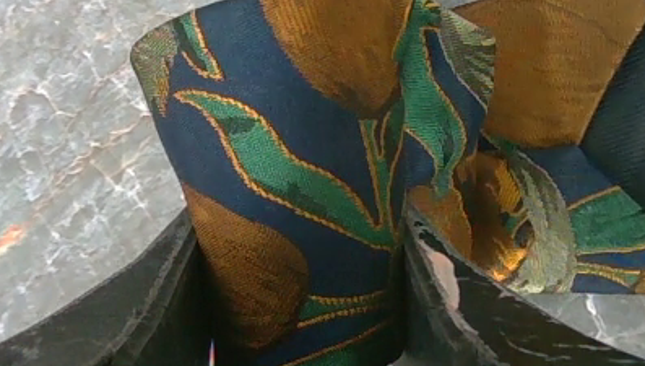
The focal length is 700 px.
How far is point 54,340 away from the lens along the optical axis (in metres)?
0.079

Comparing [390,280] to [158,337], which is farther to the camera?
[390,280]

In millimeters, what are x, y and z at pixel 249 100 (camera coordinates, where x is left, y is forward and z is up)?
(11, 109, 13)

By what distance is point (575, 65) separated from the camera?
16.5 cm

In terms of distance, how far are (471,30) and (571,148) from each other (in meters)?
0.048

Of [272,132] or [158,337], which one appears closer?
[158,337]

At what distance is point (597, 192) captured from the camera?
16.5 centimetres

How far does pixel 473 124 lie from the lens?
5.75 inches

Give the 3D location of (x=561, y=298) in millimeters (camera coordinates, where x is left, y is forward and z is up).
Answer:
(-60, 179, -29)

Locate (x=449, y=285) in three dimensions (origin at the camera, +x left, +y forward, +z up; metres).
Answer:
(-0.018, 0.099, -0.014)

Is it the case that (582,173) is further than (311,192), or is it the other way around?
(582,173)

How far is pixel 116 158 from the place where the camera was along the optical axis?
0.240 m

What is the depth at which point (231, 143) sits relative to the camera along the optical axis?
0.110 m

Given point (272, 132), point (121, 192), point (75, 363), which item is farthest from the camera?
point (121, 192)

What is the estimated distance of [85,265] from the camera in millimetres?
251

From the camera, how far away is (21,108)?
25.8 centimetres

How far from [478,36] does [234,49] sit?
5.5 cm

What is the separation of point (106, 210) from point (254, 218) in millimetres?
149

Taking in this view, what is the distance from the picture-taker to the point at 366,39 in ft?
0.377

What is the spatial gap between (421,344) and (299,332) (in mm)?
23

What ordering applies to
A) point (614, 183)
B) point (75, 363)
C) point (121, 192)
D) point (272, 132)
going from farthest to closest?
point (121, 192) → point (614, 183) → point (272, 132) → point (75, 363)

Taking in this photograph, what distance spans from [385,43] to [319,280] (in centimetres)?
4.1
